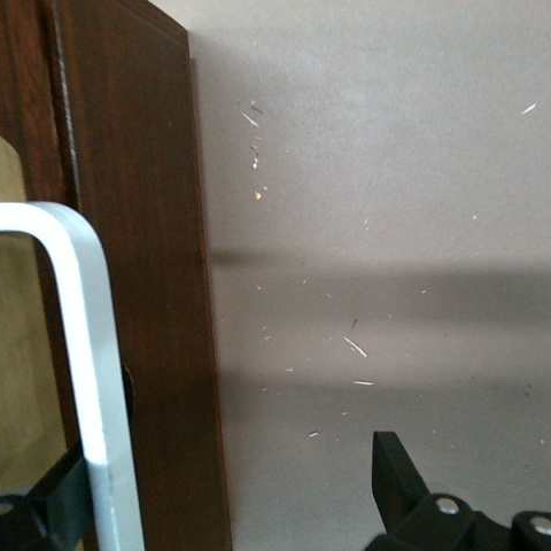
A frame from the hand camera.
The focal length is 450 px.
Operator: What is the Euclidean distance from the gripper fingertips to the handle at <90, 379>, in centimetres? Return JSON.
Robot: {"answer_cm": 6.9}
